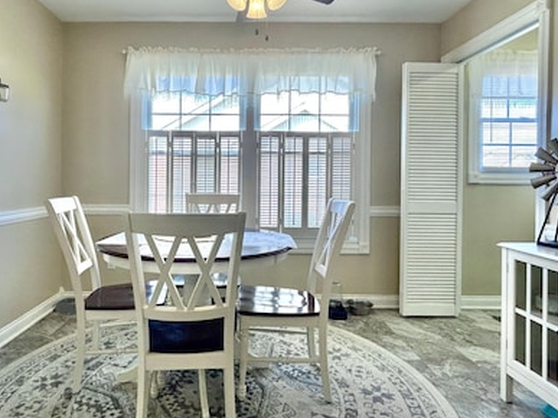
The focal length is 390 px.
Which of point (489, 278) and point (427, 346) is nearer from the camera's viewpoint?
point (427, 346)

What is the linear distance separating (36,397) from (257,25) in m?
3.18

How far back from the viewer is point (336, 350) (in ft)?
8.95

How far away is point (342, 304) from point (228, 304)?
6.96 feet

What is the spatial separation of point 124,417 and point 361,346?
5.26 ft

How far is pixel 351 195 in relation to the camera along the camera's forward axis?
142 inches

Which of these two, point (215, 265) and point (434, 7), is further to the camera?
point (434, 7)

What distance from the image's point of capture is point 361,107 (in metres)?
3.54

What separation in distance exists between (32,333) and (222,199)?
5.53ft

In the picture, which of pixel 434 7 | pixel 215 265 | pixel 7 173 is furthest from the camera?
pixel 434 7

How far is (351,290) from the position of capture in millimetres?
3696

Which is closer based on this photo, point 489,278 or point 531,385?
point 531,385

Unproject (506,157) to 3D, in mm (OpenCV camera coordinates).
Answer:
(2054, -488, 3750)

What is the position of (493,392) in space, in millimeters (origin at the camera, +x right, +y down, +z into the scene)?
(1154, 988, 2336)

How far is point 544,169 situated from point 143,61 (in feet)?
9.98

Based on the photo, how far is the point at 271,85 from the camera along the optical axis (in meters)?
3.41

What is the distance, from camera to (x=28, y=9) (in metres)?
2.75

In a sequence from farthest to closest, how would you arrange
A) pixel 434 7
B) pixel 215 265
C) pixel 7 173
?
pixel 434 7
pixel 7 173
pixel 215 265

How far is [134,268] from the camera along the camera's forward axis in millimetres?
1553

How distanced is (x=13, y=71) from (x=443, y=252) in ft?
12.1

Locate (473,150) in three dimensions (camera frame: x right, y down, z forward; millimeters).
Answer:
(1757, -554, 3724)

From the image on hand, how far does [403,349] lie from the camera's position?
2830 mm

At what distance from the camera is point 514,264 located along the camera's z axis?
2147 millimetres
